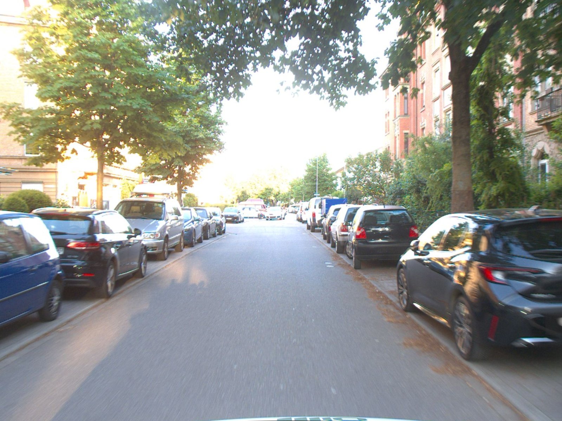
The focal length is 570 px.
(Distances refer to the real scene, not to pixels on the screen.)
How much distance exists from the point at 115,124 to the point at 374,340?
13240 millimetres

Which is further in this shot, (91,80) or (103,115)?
(103,115)

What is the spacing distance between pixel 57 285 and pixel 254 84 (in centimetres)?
804

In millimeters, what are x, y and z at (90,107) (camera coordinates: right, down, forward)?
(-5516, -2835, 16512)

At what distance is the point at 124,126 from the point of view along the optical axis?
17036mm

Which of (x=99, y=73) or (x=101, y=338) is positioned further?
(x=99, y=73)

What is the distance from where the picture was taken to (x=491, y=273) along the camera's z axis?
17.5 ft

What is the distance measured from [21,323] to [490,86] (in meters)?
12.4

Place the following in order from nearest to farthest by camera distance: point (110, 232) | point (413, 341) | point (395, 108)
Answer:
1. point (413, 341)
2. point (110, 232)
3. point (395, 108)

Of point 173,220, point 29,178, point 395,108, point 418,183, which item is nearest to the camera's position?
point 173,220

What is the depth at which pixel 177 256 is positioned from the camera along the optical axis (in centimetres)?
1715

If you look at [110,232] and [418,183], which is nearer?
[110,232]

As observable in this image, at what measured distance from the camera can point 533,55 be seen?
27.9 feet

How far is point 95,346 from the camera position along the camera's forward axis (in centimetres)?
655

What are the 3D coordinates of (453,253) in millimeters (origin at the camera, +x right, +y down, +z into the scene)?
(1943, 460, 6334)

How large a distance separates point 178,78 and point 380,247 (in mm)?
6511

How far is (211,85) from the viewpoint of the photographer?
13.0m

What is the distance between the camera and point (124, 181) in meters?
54.8

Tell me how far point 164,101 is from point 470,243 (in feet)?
43.0

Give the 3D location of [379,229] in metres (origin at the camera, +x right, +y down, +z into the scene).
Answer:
(2.31, 0.42, 13.30)

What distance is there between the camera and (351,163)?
118 feet

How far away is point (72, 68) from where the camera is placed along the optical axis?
1694 cm

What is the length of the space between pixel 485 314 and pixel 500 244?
738mm
